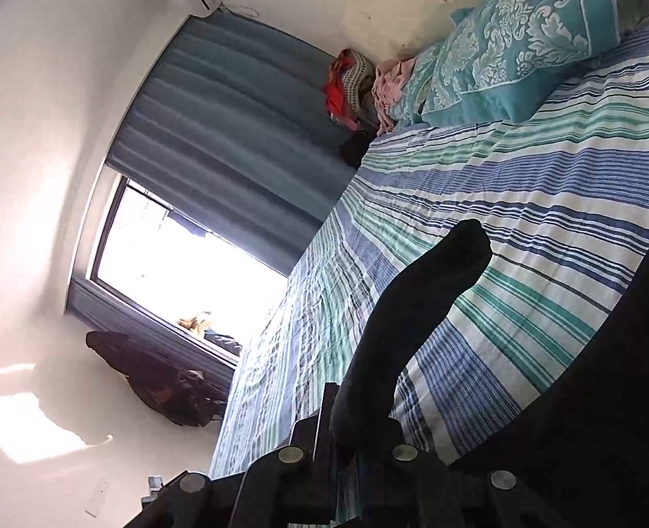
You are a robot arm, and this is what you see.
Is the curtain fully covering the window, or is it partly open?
Partly open
Between pixel (137, 256) and the spot at (159, 383), what's closest to the camera?
It's the spot at (159, 383).
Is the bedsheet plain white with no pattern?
No, the bedsheet has stripes.
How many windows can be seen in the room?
There is one window in view.
